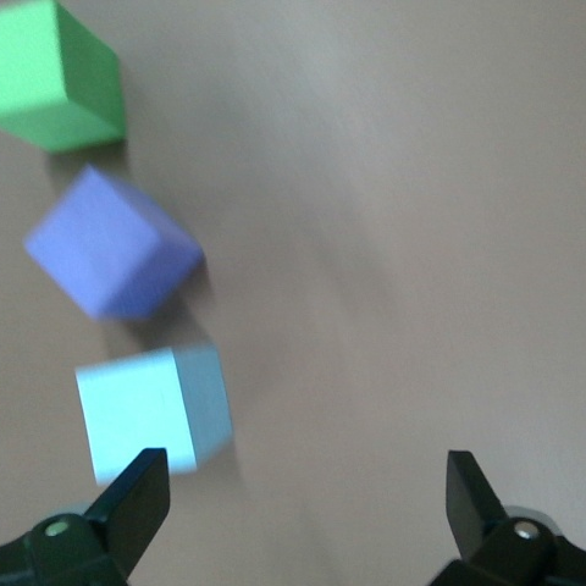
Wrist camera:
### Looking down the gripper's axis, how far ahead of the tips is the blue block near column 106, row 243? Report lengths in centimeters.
10.4cm.

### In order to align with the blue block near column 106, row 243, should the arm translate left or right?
Left.

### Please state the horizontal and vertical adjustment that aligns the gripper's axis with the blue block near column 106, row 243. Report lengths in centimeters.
Left: 11.7cm, up: 8.4cm.

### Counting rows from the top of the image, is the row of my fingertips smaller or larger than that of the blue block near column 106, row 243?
Larger.

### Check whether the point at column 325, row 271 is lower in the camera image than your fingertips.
No.

